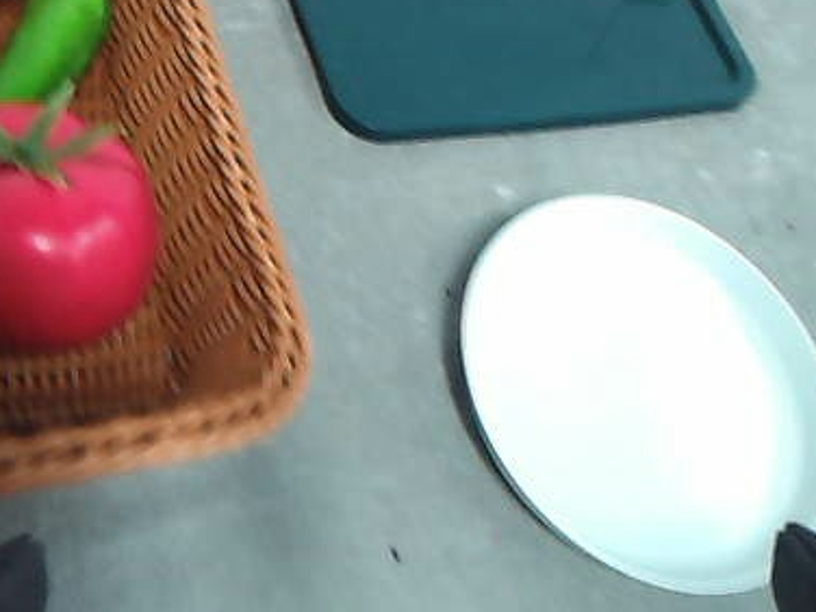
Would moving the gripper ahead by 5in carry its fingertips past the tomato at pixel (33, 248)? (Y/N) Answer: N.
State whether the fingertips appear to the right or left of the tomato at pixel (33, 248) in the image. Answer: Right.
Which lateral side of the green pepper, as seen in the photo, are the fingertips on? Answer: Right.
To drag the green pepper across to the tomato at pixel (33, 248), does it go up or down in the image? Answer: Down.
